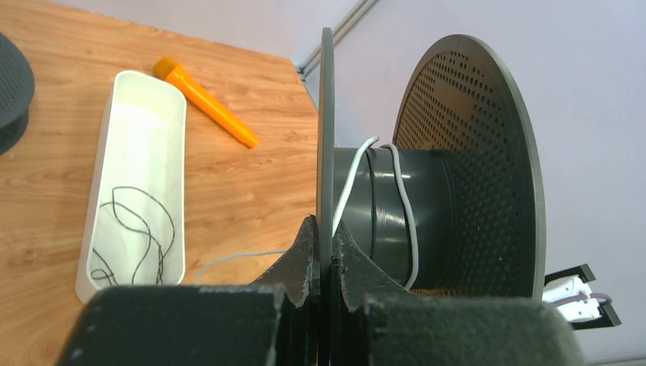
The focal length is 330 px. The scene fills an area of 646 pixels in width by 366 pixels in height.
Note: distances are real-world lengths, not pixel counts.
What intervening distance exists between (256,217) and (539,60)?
0.668 meters

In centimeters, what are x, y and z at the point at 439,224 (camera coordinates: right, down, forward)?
(5.3, 1.8, 15.7)

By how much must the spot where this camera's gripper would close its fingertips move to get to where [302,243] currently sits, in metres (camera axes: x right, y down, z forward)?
(-0.007, 0.002, -0.040)

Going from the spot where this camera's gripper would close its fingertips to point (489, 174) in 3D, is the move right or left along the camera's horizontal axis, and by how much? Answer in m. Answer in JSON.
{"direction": "right", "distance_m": 0.067}

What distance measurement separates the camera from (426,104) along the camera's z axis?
0.647 ft

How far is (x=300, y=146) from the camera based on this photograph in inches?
32.56

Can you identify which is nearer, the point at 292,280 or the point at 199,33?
the point at 292,280

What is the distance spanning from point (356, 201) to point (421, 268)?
0.045m

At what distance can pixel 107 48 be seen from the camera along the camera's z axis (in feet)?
1.899

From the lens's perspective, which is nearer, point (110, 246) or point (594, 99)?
point (110, 246)

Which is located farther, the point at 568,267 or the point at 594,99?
the point at 568,267

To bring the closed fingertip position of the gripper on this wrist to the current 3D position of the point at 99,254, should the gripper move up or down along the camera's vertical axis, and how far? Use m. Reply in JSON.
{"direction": "down", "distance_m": 0.070}

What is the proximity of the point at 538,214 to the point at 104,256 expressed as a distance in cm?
48.6

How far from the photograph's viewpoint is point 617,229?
0.647 meters

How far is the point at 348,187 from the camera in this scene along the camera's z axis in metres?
0.149

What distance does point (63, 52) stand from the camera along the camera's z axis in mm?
520

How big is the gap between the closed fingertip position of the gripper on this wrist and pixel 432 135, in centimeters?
8.4

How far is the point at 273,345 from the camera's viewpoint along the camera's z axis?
0.032m

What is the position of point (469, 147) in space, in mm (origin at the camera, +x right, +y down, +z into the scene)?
(64, -18, 149)

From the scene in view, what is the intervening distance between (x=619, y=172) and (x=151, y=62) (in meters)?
0.933

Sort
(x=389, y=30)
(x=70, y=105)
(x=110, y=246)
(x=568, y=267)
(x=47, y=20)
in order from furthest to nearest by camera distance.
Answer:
(x=389, y=30), (x=568, y=267), (x=47, y=20), (x=70, y=105), (x=110, y=246)

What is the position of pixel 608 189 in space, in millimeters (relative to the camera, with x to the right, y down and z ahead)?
(554, 7, 646)

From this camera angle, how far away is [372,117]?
95.0cm

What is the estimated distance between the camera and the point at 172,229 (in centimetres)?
47.0

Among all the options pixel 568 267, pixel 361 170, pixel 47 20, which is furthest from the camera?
pixel 568 267

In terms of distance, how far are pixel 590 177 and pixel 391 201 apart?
710mm

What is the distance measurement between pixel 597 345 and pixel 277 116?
0.875 metres
